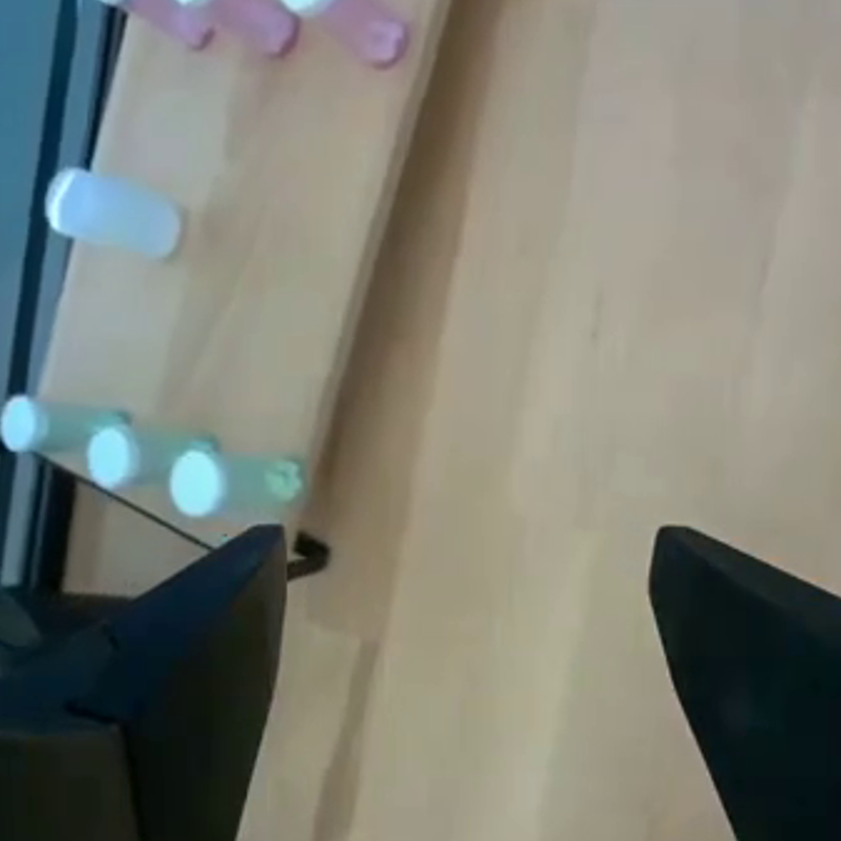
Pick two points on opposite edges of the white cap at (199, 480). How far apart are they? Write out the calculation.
Real span ≈ 2.6 cm
Endpoints: (199, 450), (199, 515)
Apparent span = 515 − 450 = 65 px
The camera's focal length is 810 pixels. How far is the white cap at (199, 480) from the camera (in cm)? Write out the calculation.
Depth = focal length × real span / apparent span = 810 × 2.6 / 65 = 32.4 cm
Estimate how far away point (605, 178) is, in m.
0.355
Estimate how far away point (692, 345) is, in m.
0.335
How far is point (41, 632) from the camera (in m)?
0.391
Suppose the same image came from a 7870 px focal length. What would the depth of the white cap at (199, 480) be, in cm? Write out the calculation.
Depth = focal length × real span / apparent span = 7870 × 2.6 / 65 = 314.8 cm
